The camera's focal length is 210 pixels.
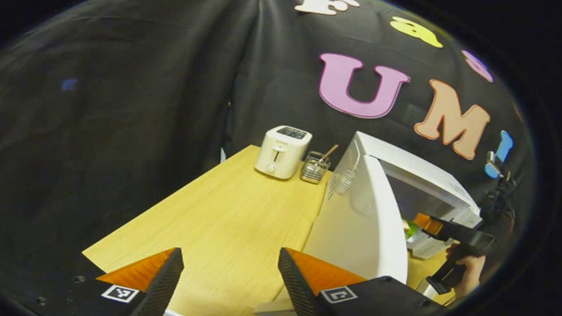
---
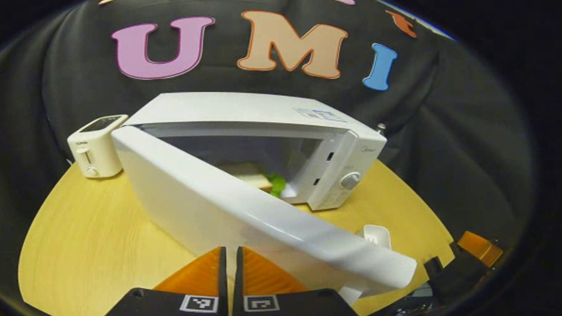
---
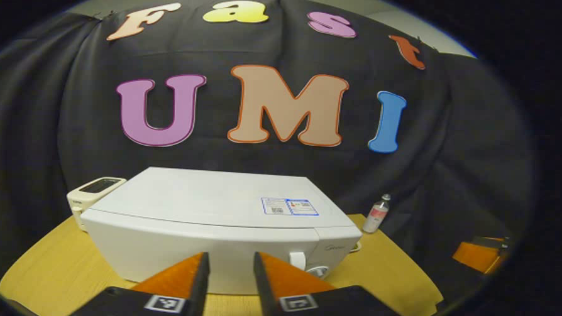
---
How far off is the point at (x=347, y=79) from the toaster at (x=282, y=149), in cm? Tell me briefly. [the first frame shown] Estimated: 39.9 cm.
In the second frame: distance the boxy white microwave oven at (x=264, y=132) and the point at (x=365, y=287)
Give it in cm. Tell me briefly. Close to 23.7 cm.
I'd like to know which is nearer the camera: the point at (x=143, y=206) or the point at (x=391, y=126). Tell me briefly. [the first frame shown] I'd say the point at (x=143, y=206).
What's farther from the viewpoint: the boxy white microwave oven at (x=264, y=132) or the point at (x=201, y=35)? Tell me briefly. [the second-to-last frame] The point at (x=201, y=35) is the farther one.
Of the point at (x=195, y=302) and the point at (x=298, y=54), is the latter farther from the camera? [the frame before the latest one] yes
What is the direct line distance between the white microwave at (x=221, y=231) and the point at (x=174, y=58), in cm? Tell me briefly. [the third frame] Best guess: 57.7 cm.
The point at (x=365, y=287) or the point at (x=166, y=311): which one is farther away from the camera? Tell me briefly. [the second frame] That would be the point at (x=365, y=287).
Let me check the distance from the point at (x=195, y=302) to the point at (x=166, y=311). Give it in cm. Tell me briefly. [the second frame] I'd say 1.4 cm.
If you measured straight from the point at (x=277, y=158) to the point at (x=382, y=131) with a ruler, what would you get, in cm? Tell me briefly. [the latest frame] I'd say 39.7 cm.
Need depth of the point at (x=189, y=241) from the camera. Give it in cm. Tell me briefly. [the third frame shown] It's roughly 20.1 cm from the lens.
